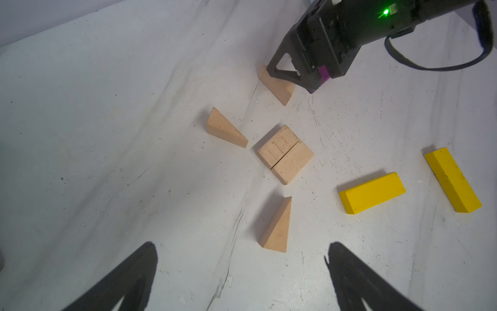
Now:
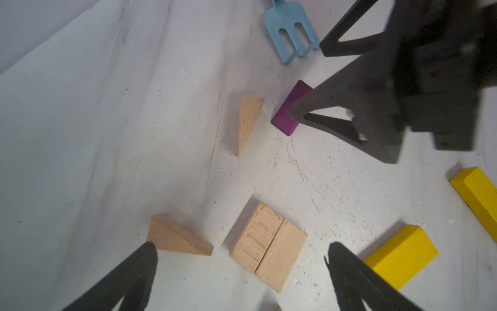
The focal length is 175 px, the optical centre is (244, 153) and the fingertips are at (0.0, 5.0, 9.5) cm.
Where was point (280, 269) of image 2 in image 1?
[291, 169]
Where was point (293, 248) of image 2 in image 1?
[303, 159]
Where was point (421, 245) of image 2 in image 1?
[394, 182]
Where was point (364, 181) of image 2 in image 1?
[360, 137]
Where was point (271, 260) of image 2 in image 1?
[286, 162]
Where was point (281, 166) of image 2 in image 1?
[302, 111]
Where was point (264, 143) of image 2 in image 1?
[292, 93]
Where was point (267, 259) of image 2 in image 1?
[283, 160]
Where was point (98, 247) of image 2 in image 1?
[165, 126]
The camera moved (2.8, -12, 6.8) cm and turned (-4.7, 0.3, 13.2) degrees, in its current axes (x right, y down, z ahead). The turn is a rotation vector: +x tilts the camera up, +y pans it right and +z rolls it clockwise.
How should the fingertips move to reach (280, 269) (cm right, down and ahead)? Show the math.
Same point in image 1: (291, 169)
Lens distortion: small
Corrected for the turn = (291, 169) rotated by (4.7, -0.3, -13.2) degrees = (291, 144)
Shift in y = 144 - 269 = -125 px
Pixels from centre = 144 - 153 = -9 px
Depth = (focal length * move down - pixels from centre * move ahead) / shift = (175 * (-12) - (-9) * 6.8) / (-125) = (-2100 - (-61.2)) / (-125) = -2038.8 / (-125) = 16.3 cm
Right of the camera: about 3.4 cm
Down from the camera: about 10.2 cm
Offset = (right, down, depth) - fingertips = (3.4, 10.2, 16.3) - (0.0, 5.0, 9.5) = (3.4, 5.2, 6.8) cm
Between the fingers? no
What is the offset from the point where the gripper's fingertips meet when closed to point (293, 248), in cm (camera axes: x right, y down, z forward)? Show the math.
Same point in image 1: (303, 159)
Lens distortion: small
Corrected for the turn = (303, 159) rotated by (4.7, -0.3, -13.2) degrees = (300, 131)
Shift in y = 131 - 248 = -117 px
Pixels from centre = 131 - 153 = -22 px
Depth = (focal length * move down - pixels from centre * move ahead) / shift = (175 * (-12) - (-22) * 6.8) / (-117) = (-2100 - (-149.6)) / (-117) = -1950.4 / (-117) = 16.7 cm
Right of the camera: about 4.7 cm
Down from the camera: about 8.5 cm
Offset = (right, down, depth) - fingertips = (4.7, 8.5, 16.7) - (0.0, 5.0, 9.5) = (4.7, 3.5, 7.2) cm
Between the fingers? no
